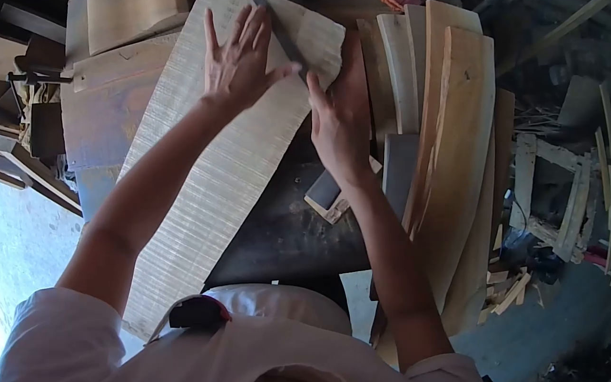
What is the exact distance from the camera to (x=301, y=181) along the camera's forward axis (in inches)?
20.75

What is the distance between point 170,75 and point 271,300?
0.388 m

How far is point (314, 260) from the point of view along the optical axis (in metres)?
0.555

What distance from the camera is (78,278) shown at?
189 millimetres

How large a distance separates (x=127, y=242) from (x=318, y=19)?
0.395 metres

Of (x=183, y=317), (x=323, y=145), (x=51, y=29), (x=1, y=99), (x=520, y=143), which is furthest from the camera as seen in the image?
(x=520, y=143)

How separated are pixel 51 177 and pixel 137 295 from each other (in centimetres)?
61.1

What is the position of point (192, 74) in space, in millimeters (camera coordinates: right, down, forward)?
(-171, -180, 403)

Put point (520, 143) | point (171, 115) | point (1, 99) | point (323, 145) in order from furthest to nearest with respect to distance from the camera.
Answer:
point (520, 143), point (1, 99), point (171, 115), point (323, 145)

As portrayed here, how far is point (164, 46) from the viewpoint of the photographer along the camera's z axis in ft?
1.427

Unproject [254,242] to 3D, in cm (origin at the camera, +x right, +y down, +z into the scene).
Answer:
(-9.4, 9.7, 53.9)

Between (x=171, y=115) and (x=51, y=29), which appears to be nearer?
(x=171, y=115)

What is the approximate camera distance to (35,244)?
121.2 centimetres

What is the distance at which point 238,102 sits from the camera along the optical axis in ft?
1.155

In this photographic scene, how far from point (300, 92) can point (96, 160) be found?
0.425 m

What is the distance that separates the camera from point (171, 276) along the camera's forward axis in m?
0.526

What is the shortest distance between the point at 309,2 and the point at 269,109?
0.210m

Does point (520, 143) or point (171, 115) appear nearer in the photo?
point (171, 115)

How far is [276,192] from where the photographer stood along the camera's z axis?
0.526m

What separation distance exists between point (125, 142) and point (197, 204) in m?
0.193

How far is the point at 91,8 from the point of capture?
0.389m

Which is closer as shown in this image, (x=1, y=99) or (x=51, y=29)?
(x=51, y=29)

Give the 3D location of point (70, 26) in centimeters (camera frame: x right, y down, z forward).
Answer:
(-52.3, -37.6, 42.5)
